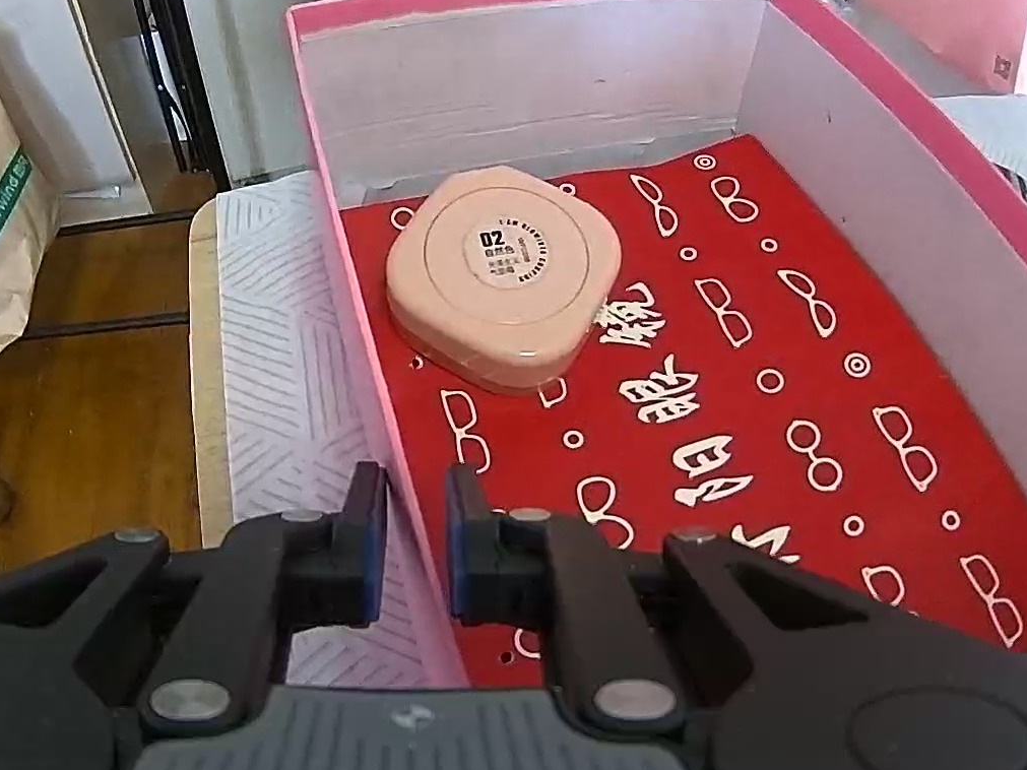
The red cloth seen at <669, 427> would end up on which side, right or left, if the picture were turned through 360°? right
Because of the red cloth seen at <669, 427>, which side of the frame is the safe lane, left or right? left
